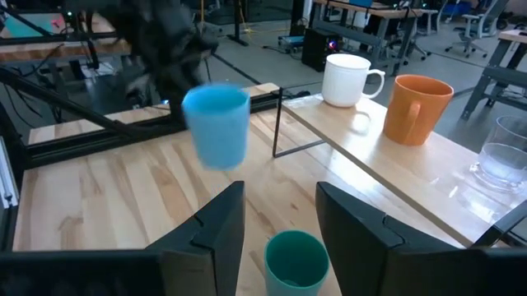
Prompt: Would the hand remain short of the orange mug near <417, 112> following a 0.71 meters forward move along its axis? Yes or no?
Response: no

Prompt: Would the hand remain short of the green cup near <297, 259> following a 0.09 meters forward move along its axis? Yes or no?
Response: yes

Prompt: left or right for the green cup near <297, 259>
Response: right

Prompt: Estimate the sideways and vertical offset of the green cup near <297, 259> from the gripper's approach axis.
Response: right: 0.037 meters, down: 0.211 meters

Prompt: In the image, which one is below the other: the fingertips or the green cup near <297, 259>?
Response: the green cup near <297, 259>

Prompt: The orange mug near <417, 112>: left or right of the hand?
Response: right

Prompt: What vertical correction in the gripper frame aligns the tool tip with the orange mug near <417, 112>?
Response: down: 0.034 meters

